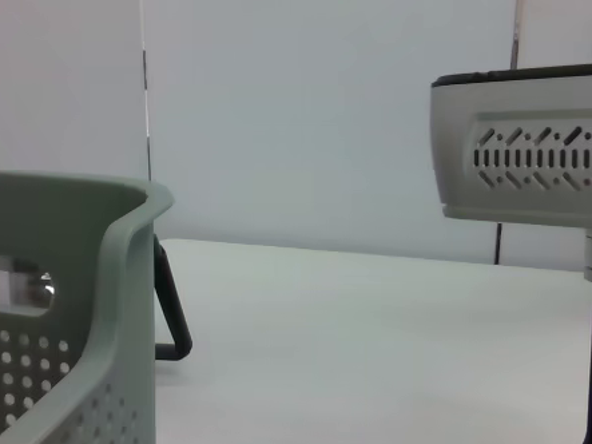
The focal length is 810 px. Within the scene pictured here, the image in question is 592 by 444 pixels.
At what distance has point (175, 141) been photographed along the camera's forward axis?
90.9 centimetres

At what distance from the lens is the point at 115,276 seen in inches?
9.56

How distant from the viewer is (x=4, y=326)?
1.158ft

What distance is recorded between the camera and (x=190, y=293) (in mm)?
744

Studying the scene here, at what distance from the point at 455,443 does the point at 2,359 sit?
0.28 meters

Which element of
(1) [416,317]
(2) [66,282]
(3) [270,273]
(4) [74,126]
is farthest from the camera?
(4) [74,126]

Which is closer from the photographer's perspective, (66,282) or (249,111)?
(66,282)

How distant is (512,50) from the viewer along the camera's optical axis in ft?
2.61

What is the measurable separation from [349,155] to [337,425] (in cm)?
40.2

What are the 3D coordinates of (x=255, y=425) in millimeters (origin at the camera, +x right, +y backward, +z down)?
(-25, -512, 129)

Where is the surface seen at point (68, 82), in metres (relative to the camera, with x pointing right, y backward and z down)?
(-0.259, -0.921, -0.160)

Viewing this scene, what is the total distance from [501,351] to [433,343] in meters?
0.05

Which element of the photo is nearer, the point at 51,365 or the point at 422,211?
the point at 51,365

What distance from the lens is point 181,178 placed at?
0.92 metres

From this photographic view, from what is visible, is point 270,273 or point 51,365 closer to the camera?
point 51,365

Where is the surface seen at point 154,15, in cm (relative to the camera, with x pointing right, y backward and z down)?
(-15.3, -87.9, -22.3)

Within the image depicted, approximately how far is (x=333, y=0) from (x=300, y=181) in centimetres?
18.9

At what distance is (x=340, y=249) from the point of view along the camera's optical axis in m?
0.89

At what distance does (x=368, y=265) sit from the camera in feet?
2.71

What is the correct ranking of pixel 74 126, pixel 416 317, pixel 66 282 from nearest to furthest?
pixel 66 282 → pixel 416 317 → pixel 74 126

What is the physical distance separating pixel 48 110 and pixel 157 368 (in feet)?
1.51

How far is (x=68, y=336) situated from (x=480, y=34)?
22.71 inches

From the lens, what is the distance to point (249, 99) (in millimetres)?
876
